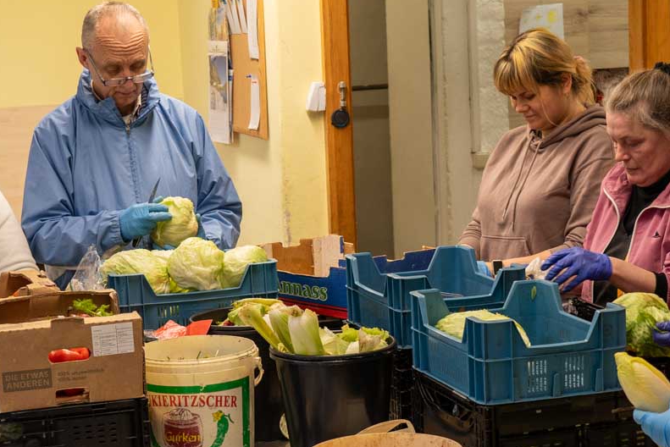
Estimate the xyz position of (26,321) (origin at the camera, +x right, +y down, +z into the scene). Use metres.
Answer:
(-0.69, 0.22, 3.08)

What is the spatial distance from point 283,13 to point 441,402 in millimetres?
3021

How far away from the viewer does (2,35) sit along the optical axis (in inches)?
267

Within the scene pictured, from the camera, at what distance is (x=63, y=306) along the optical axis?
3155 mm

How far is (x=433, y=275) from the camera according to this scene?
3429 millimetres

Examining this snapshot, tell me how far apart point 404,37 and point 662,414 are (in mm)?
5698

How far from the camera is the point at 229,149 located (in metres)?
6.66

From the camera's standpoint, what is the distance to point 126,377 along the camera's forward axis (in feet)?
8.98

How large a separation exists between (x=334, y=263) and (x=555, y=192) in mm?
1127

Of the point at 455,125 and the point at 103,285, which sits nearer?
the point at 103,285

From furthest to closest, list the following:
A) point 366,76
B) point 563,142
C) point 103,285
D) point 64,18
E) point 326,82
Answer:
point 366,76 > point 64,18 > point 326,82 > point 563,142 > point 103,285

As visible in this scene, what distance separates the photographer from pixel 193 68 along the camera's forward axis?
6.96m

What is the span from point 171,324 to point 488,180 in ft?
5.94

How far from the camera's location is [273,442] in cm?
322

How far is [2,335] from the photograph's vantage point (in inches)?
104

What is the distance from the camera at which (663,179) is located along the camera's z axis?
12.5ft

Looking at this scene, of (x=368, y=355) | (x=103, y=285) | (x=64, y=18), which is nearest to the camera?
(x=368, y=355)

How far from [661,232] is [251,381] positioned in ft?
4.57

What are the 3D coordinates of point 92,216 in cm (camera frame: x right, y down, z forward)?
(-80, -2, 454)

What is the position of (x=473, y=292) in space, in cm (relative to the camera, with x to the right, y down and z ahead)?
(34, 17, 337)

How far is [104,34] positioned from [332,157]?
1458 millimetres

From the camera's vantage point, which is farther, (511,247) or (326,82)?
(326,82)

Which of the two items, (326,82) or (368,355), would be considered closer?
(368,355)
